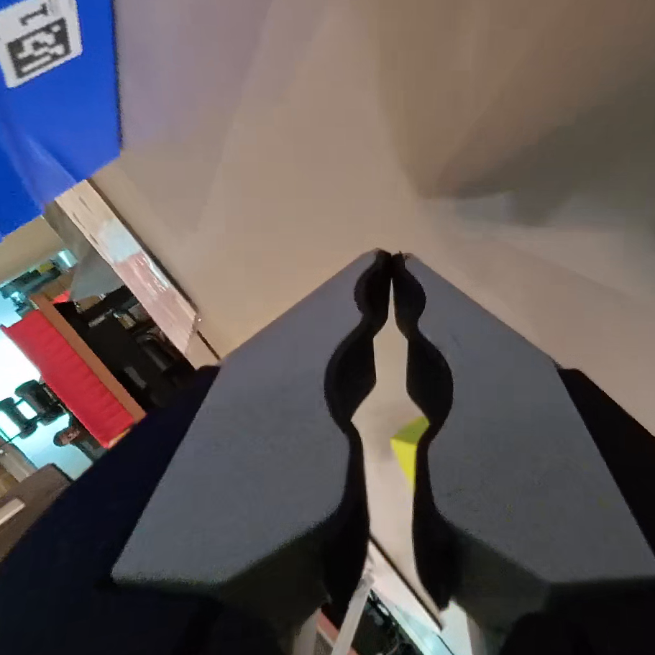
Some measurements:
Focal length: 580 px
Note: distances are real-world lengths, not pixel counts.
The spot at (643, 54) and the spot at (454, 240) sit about 7.2 centimetres from each other.
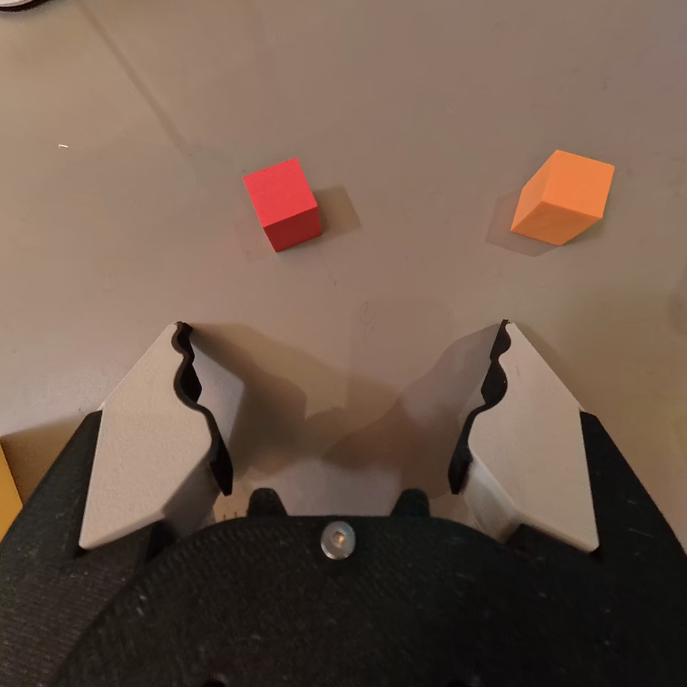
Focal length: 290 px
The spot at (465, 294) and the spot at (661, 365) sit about 9.8 centimetres from each other.
